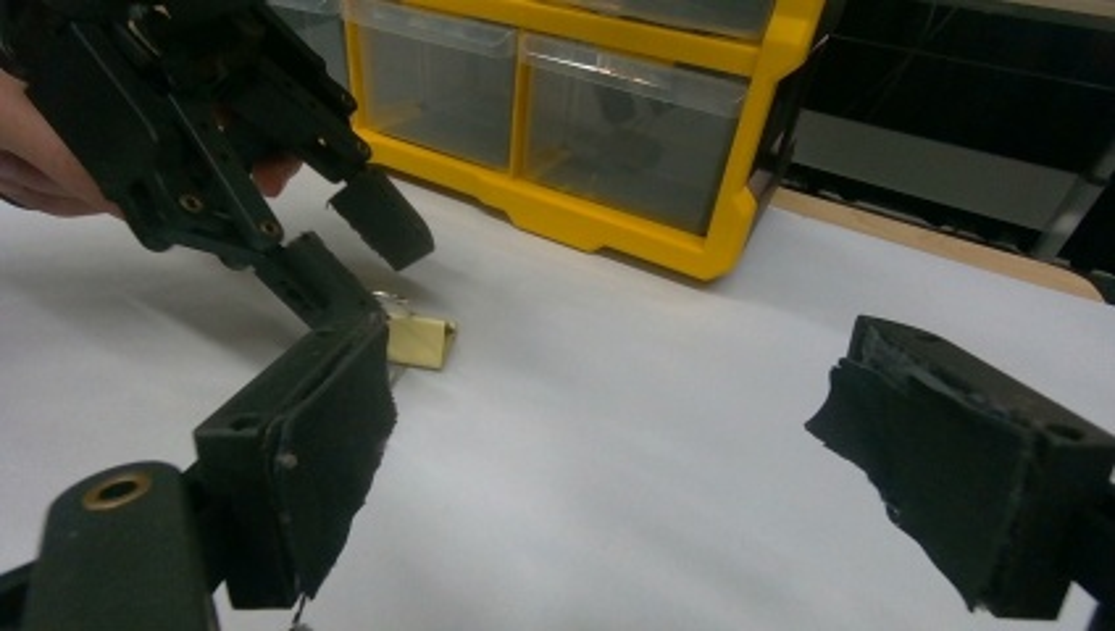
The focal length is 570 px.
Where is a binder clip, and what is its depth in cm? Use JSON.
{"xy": [424, 340], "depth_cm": 23.0}
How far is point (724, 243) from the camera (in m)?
0.282
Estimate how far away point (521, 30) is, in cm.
28.8
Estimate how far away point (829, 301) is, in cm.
30.9
